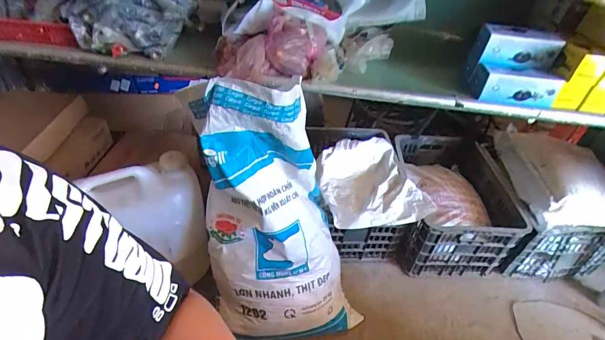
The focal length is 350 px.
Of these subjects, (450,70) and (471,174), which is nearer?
(450,70)

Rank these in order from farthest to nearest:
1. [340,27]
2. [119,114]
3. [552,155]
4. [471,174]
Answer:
[471,174], [119,114], [552,155], [340,27]

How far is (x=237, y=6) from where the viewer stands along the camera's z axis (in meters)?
0.90

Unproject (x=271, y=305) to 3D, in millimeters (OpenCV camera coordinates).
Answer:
(-79, 340, 887)

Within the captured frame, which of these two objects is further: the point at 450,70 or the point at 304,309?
the point at 450,70

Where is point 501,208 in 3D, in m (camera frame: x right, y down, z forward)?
(0.744, 0.145, 1.320)

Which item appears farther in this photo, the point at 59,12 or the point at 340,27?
the point at 340,27

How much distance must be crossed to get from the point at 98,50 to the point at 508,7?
1174 millimetres

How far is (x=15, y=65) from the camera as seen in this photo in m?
1.21

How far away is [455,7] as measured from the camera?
0.99 metres

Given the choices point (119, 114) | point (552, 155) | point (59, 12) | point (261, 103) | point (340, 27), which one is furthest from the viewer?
point (119, 114)

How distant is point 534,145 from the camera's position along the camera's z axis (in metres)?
1.19

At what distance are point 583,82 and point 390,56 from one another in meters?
0.47

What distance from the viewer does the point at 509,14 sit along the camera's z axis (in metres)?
1.11

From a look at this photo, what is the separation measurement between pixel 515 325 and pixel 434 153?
67.4 centimetres

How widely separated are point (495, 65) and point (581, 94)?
20.8 cm

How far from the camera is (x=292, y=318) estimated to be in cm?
90.5

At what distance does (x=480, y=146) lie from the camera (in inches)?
55.50

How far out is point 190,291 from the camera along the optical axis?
379mm

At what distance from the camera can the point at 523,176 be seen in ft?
3.99

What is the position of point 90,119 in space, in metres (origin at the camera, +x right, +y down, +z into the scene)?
(-0.775, -0.185, 1.289)

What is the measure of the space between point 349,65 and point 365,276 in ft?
2.37

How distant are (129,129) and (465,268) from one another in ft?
4.28
